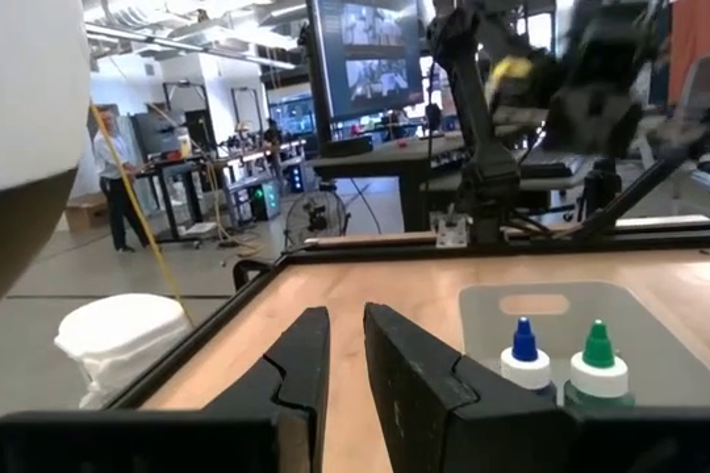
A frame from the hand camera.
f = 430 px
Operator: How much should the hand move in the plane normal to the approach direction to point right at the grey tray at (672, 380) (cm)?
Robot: 23.7 cm right / 12.9 cm down
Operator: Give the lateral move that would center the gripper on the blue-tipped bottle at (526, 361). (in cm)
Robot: 12.2 cm right
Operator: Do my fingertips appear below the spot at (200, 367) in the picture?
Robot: No
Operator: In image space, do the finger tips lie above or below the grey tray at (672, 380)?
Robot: Above
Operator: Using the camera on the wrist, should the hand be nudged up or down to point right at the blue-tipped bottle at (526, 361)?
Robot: Down
